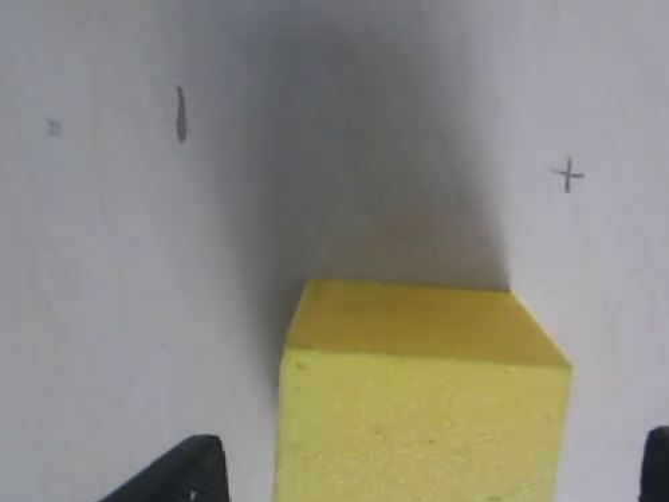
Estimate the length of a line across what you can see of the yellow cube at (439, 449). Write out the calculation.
Actual span ≈ 5.8 cm
Opposite edges: (280, 441), (557, 455)
Span in pixels = √((557 − 280)² + (455 − 441)²) = 277 px
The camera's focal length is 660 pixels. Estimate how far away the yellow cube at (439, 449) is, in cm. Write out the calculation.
Depth = focal length × actual span / span in pixels = 660 × 5.8 / 277 = 13.8 cm
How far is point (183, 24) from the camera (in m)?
0.171
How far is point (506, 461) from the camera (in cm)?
14.1
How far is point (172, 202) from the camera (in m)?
0.181
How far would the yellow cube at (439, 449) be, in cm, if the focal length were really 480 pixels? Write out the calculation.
Depth = focal length × actual span / span in pixels = 480 × 5.8 / 277 = 10.1 cm
